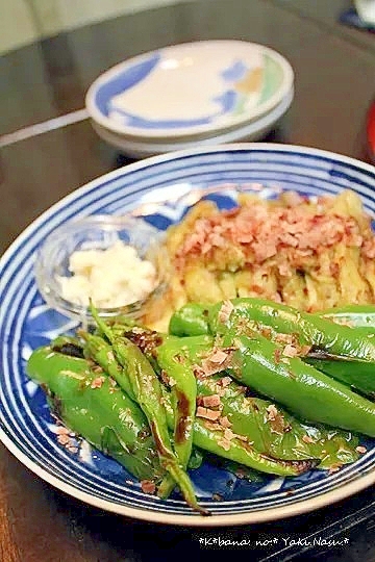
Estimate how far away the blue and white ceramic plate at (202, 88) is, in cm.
82.6
